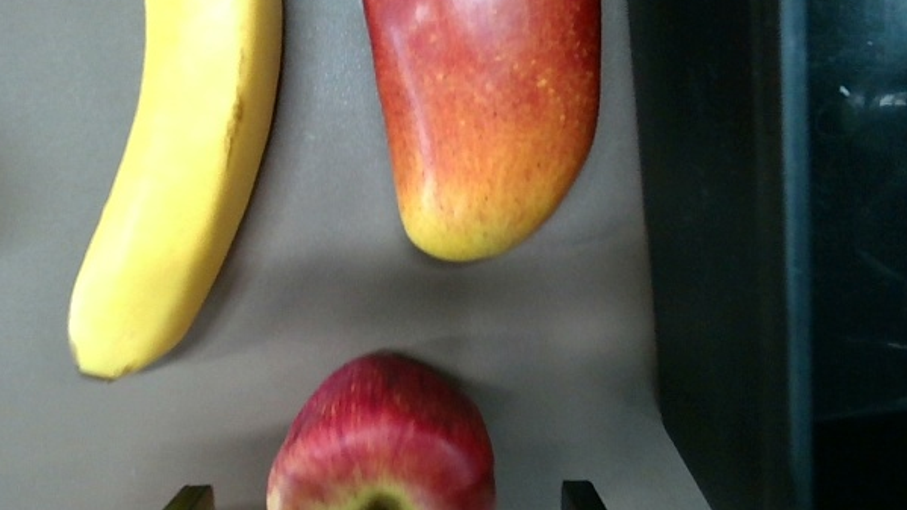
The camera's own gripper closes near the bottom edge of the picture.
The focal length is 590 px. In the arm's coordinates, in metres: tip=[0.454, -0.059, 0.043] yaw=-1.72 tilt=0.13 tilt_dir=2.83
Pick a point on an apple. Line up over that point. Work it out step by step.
Apple: pixel (382, 475)
Spot straight below the gripper: (391, 496)
Offset right in the picture ≈ -0.002 m
Offset up in the picture ≈ 0.009 m
Picture right, in the arm's axes = (cos(yaw), sin(yaw)) = (cos(-1.72), sin(-1.72)) = (-0.149, -0.989)
Picture up, in the arm's axes = (-sin(yaw), cos(yaw)) = (0.989, -0.149)
Move = offset right · picture right + offset up · picture up = -0.002 · (-0.149, -0.989) + 0.009 · (0.989, -0.149) = (0.009, 0.001) m
New position = tip + move = (0.454, -0.059) + (0.009, 0.001) = (0.463, -0.058) m
Length of the move = √(0.009² + 0.001²) = 0.009 m
Lined up before the move (within 0.02 m)? 0.009 < 0.02, so yes
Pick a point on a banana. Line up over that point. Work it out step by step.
Banana: pixel (176, 203)
Spot straight below the gripper: (391, 496)
Offset right in the picture ≈ -0.062 m
Offset up in the picture ≈ 0.081 m
Picture right, in the arm's axes = (cos(yaw), sin(yaw)) = (cos(-1.72), sin(-1.72)) = (-0.149, -0.989)
Picture up, in the arm's axes = (-sin(yaw), cos(yaw)) = (0.989, -0.149)
Move = offset right · picture right + offset up · picture up = -0.062 · (-0.149, -0.989) + 0.081 · (0.989, -0.149) = (0.089, 0.049) m
New position = tip + move = (0.454, -0.059) + (0.089, 0.049) = (0.543, -0.010) m
Length of the move = √(0.089² + 0.049²) = 0.102 m
Lined up before the move (within 0.02 m)? 0.102 ≥ 0.02, so no
